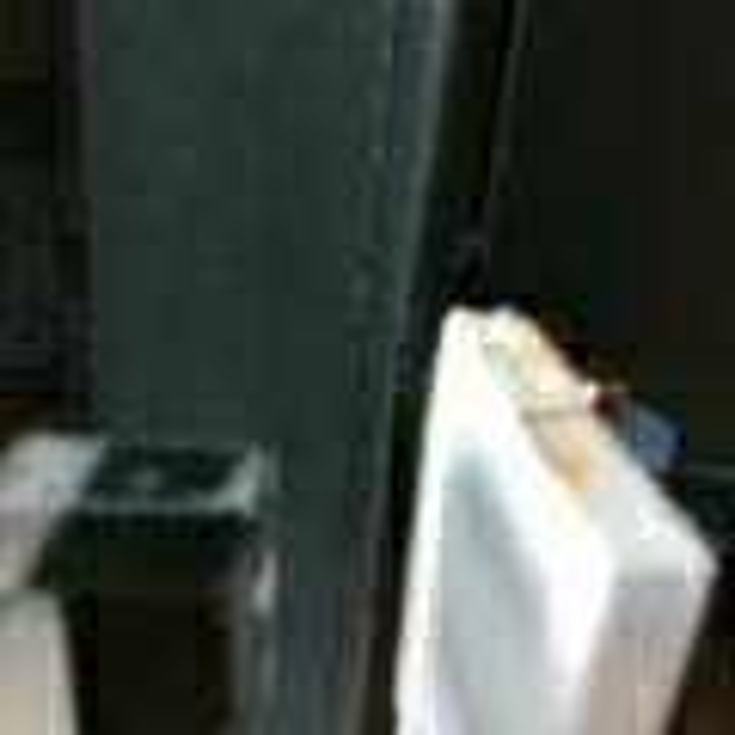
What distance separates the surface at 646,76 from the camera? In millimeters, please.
about 73mm
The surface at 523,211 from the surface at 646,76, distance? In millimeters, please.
about 14mm
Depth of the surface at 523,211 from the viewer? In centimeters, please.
about 7.4cm
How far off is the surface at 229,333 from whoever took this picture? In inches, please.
about 4.5in
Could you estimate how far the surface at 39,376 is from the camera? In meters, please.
about 0.404m
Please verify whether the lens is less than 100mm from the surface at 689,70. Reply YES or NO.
YES
